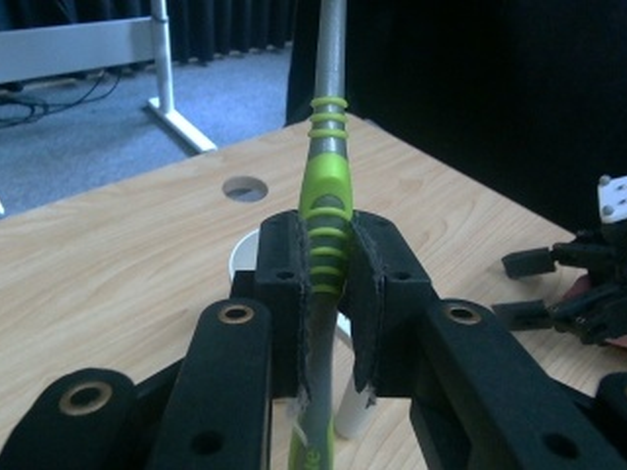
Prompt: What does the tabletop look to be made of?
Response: Wood or wood-effect laminate

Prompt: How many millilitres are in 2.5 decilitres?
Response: 2.5 decilitres is 250 millilitres.

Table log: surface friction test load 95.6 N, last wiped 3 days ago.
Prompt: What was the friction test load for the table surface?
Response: 95.6 N

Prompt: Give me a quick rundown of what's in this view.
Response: A black two-finger gripper is holding a grey and lime green stick-like item over a light wood-look table. There's a round white object partly hidden behind the fingers and another black gripper at the right edge. Behind the table are a blue-grey carpet, a pale metal frame and dark curtains.

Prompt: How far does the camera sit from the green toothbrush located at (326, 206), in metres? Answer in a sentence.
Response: The depth is 0.1 meters.

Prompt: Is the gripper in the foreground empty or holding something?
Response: It's holding a grey and green item between its fingers.

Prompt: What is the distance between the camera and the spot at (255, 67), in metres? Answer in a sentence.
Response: That's 2.4 meters.

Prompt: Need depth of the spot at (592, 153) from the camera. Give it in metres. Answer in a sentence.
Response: The camera is 1.1 meters from the spot at (592, 153).

